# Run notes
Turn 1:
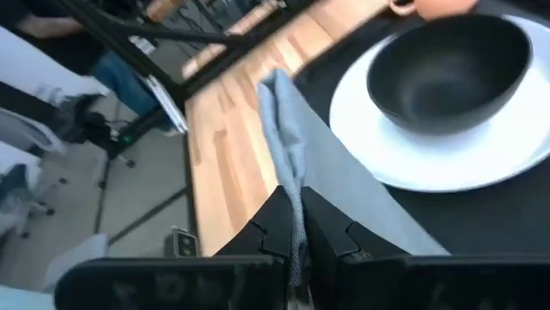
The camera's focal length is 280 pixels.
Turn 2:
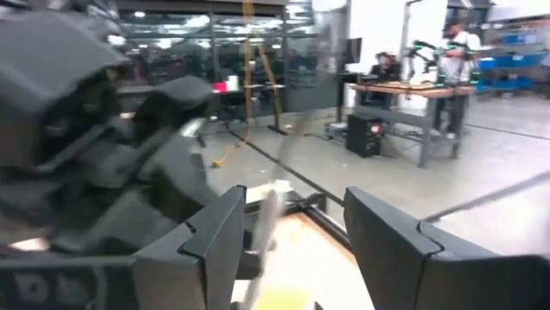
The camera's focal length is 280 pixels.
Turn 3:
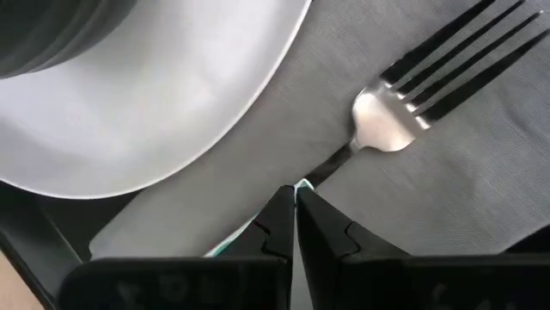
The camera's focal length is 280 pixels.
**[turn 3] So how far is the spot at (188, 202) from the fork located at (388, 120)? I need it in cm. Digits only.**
9.8

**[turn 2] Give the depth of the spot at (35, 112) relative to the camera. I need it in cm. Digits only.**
10.0

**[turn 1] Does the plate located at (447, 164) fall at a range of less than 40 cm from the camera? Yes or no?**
yes

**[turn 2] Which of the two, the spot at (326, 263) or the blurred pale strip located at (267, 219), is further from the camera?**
spot at (326, 263)

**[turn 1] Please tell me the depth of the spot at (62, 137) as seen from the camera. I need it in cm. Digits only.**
67.7

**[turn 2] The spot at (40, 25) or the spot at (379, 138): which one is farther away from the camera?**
spot at (379, 138)

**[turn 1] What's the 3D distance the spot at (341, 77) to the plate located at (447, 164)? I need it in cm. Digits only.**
22.9

